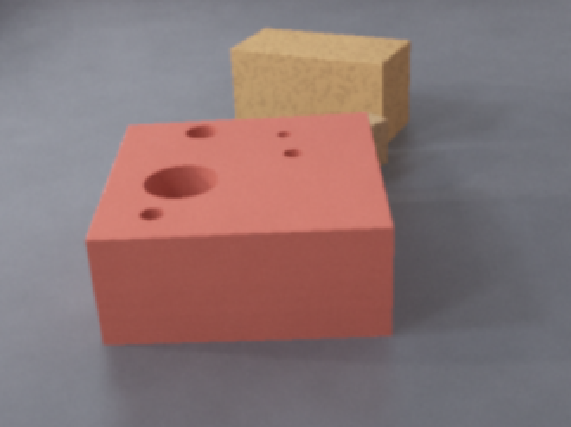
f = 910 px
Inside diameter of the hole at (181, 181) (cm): 4
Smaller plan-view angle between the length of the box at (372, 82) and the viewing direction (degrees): 62
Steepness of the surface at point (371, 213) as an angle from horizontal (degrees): 0
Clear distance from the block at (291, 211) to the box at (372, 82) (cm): 7
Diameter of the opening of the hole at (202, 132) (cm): 2
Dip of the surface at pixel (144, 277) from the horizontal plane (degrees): 90
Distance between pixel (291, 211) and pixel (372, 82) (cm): 19
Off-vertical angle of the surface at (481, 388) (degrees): 90
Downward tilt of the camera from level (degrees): 28
